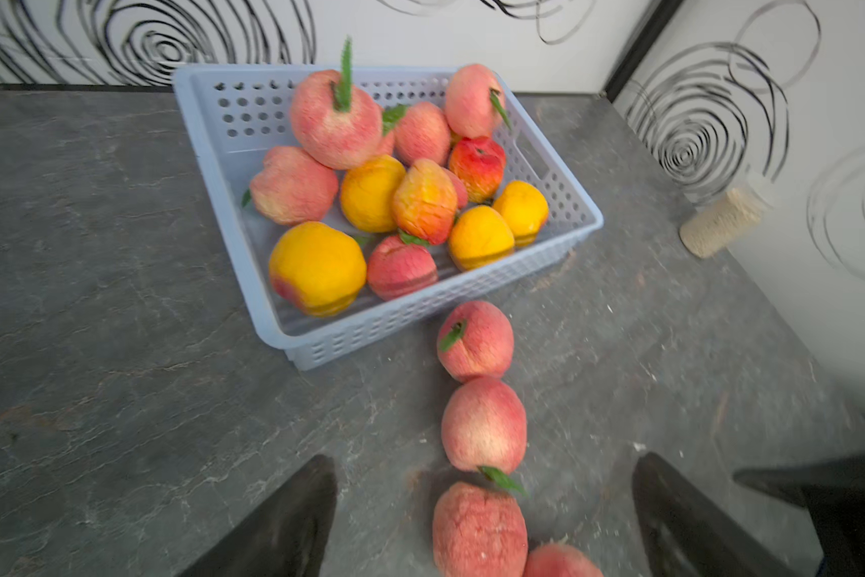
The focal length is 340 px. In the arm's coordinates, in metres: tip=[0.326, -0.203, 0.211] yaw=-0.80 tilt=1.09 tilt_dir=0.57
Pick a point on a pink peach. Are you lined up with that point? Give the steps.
Pink peach: pixel (477, 516)
Where the gripper would land if lowered vertically: (385, 499)
Error right in the image ≈ 0.057 m
Error up in the image ≈ -0.009 m
Image right, in the arm's axes = (cos(yaw), sin(yaw)) = (cos(-0.80), sin(-0.80)) = (0.697, -0.717)
Image up, in the arm's axes = (-sin(yaw), cos(yaw)) = (0.717, 0.697)
Move = error right × image right + error up × image up = 0.057 × (0.697, -0.717) + (-0.009) × (0.717, 0.697) = (0.033, -0.047) m
New position = tip + move = (0.326, -0.203) + (0.033, -0.047) = (0.359, -0.250) m
Distance to move = √(0.033² + (-0.047)²) = 0.057 m
Lined up (within 0.02 m)? 0.057 ≥ 0.02, so no
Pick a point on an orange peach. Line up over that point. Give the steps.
Orange peach: pixel (295, 187)
Where the gripper would land if lowered vertically: (385, 499)
Error right in the image ≈ -0.116 m
Error up in the image ≈ 0.210 m
Image right, in the arm's axes = (cos(yaw), sin(yaw)) = (cos(-0.80), sin(-0.80)) = (0.697, -0.717)
Image up, in the arm's axes = (-sin(yaw), cos(yaw)) = (0.717, 0.697)
Move = error right × image right + error up × image up = -0.116 × (0.697, -0.717) + 0.210 × (0.717, 0.697) = (0.070, 0.230) m
New position = tip + move = (0.326, -0.203) + (0.070, 0.230) = (0.396, 0.027) m
Distance to move = √(0.070² + 0.230²) = 0.240 m
Lined up to begin with (within 0.02 m)? 0.240 ≥ 0.02, so no
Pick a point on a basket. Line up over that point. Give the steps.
Basket: pixel (234, 100)
Where the gripper would land if lowered vertically: (385, 499)
Error right in the image ≈ -0.190 m
Error up in the image ≈ 0.291 m
Image right, in the arm's axes = (cos(yaw), sin(yaw)) = (cos(-0.80), sin(-0.80)) = (0.697, -0.717)
Image up, in the arm's axes = (-sin(yaw), cos(yaw)) = (0.717, 0.697)
Move = error right × image right + error up × image up = -0.190 × (0.697, -0.717) + 0.291 × (0.717, 0.697) = (0.076, 0.339) m
New position = tip + move = (0.326, -0.203) + (0.076, 0.339) = (0.402, 0.136) m
Distance to move = √(0.076² + 0.339²) = 0.347 m
Lined up to begin with (within 0.02 m)? 0.347 ≥ 0.02, so no
